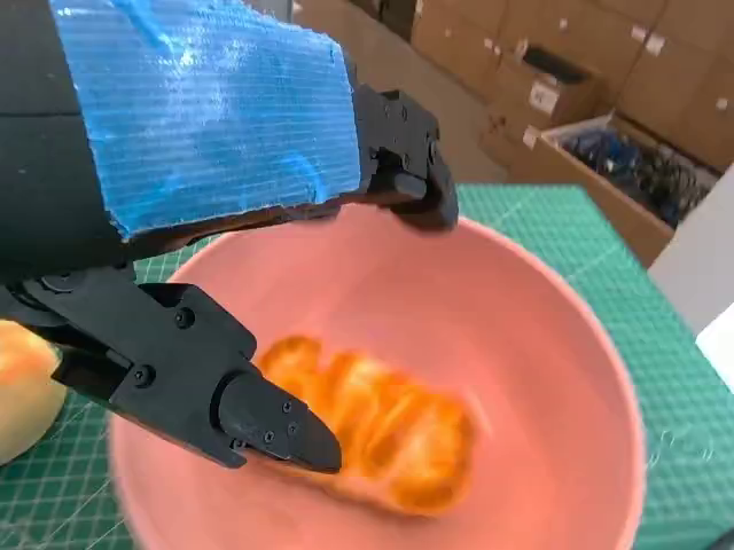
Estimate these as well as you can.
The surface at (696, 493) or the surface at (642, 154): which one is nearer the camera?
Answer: the surface at (696, 493)
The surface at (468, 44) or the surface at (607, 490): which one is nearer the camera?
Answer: the surface at (607, 490)
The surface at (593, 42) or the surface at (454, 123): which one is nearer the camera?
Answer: the surface at (593, 42)
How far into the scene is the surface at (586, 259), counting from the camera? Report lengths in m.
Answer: roughly 0.38 m
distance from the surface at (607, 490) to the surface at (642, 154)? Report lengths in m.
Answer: roughly 1.65 m
